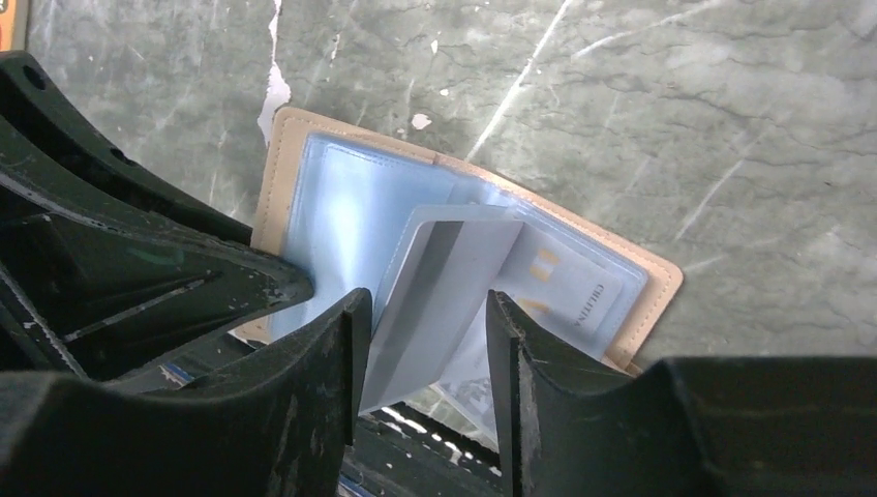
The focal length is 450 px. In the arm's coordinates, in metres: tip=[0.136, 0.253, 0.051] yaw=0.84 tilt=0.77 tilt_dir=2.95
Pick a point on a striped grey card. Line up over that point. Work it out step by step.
Striped grey card: at (445, 269)
Going straight down, the gripper lands at: (429, 302)
Error right in the image ≈ 0.003 m
Error up in the image ≈ 0.011 m
Image right, in the arm's axes = (cos(yaw), sin(yaw)) = (cos(0.84), sin(0.84)) = (0.667, 0.745)
Image up, in the arm's axes = (-sin(yaw), cos(yaw)) = (-0.745, 0.667)
Move = error right × image right + error up × image up = 0.003 × (0.667, 0.745) + 0.011 × (-0.745, 0.667) = (-0.006, 0.010) m
Goal = tip + move = (0.136, 0.253) + (-0.006, 0.010) = (0.130, 0.263) m
Length of the move = √((-0.006)² + 0.010²) = 0.012 m
Lined up before the move (within 0.02 m)? 0.012 < 0.02, so yes
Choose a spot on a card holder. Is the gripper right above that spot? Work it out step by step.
Card holder: at (641, 285)
Going straight down, the gripper lands at: (429, 302)
Error right in the image ≈ 0.062 m
Error up in the image ≈ 0.002 m
Image right, in the arm's axes = (cos(yaw), sin(yaw)) = (cos(0.84), sin(0.84)) = (0.667, 0.745)
Image up, in the arm's axes = (-sin(yaw), cos(yaw)) = (-0.745, 0.667)
Move = error right × image right + error up × image up = 0.062 × (0.667, 0.745) + 0.002 × (-0.745, 0.667) = (0.040, 0.048) m
Goal = tip + move = (0.136, 0.253) + (0.040, 0.048) = (0.176, 0.301) m
Length of the move = √(0.040² + 0.048²) = 0.062 m
Lined up (within 0.02 m)? 0.062 ≥ 0.02, so no
